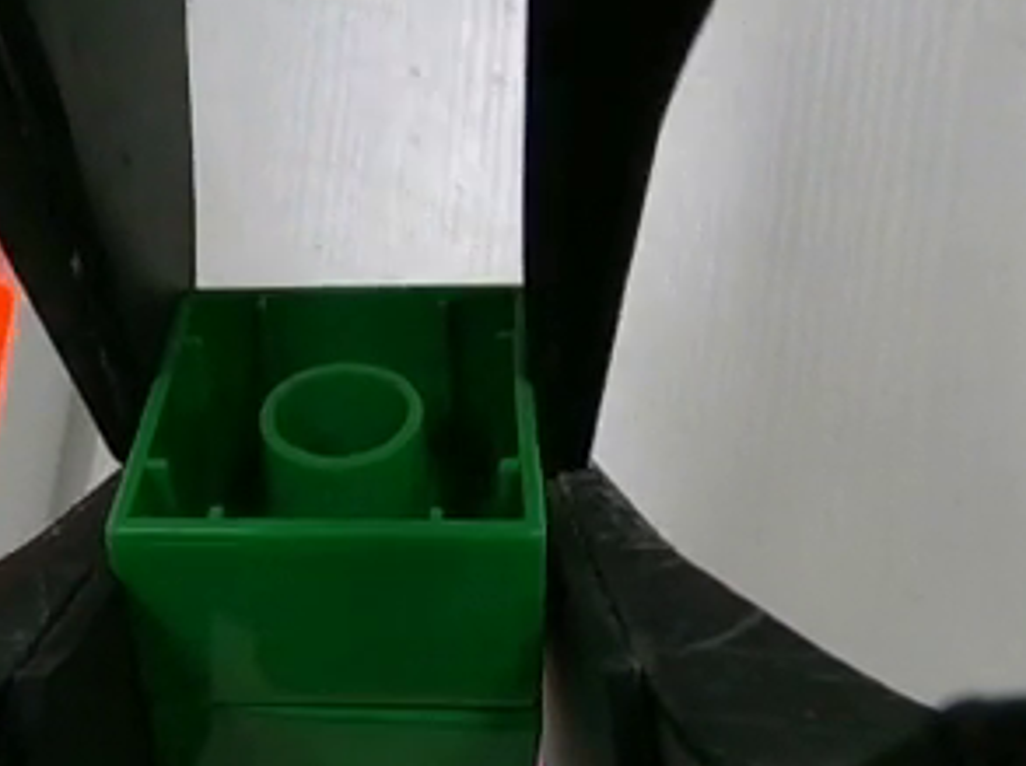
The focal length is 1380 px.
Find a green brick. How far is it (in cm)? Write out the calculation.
Position in the image: (323, 543)
Edges: (120, 500), (541, 500)
Apparent span = 541 - 120 = 421 px
Actual span ≈ 3.3 cm
Depth = focal length × actual span / apparent span = 1380 × 3.3 / 421 = 10.8 cm
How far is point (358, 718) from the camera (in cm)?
11.3
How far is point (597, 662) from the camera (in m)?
0.087
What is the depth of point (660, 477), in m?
0.331
